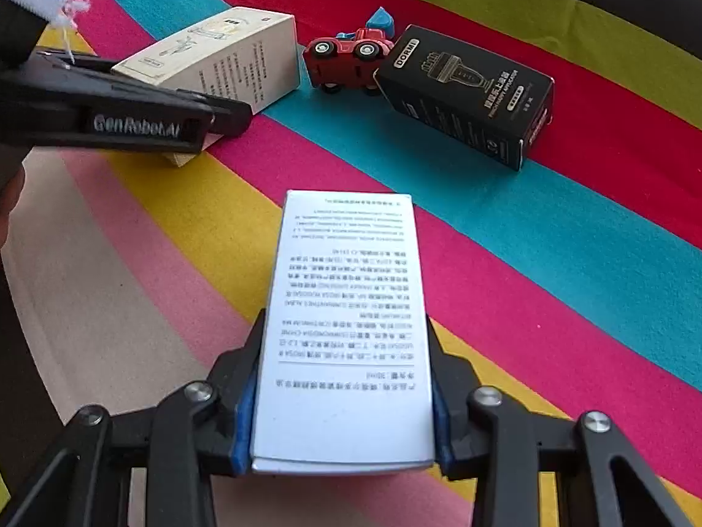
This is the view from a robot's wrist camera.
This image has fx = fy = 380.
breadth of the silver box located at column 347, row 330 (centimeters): 4
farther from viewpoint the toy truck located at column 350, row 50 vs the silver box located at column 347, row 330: toy truck
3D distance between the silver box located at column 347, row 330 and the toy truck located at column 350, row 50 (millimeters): 164
